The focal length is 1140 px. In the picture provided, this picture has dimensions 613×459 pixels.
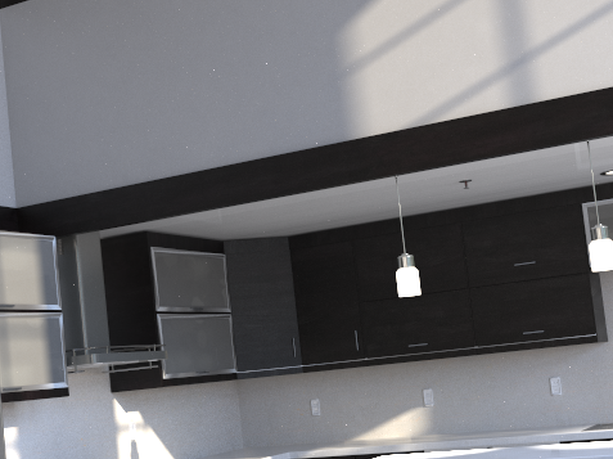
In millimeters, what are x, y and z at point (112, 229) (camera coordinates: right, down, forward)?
(-1101, 0, 6418)

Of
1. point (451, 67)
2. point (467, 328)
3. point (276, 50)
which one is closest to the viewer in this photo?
point (451, 67)

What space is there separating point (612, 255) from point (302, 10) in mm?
1814

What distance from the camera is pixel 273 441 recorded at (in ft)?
25.8

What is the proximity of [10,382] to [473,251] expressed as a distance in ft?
10.0

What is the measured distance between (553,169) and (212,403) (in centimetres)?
292

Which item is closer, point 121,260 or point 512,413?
point 121,260

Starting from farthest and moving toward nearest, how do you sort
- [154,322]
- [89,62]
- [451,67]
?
[154,322], [89,62], [451,67]

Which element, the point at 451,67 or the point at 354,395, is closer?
the point at 451,67

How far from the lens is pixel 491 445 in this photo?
6.54 meters

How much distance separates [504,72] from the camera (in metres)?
4.99

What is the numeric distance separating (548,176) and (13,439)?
316 cm

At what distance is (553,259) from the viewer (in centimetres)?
684

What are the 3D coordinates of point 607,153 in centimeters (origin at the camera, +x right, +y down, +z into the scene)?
(148, -37, 574)

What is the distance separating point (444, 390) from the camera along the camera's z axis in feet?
24.3

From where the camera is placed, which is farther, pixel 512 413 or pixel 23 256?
pixel 512 413

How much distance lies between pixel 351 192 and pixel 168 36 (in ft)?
4.08

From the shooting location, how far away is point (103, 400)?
6512mm

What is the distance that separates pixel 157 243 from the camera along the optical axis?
6.65 metres

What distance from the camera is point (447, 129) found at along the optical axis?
16.6 feet

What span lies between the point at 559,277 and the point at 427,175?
1473 mm

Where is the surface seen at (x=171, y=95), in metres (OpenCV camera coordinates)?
(-0.67, -0.66, 5.68)

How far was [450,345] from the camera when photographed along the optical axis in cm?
706
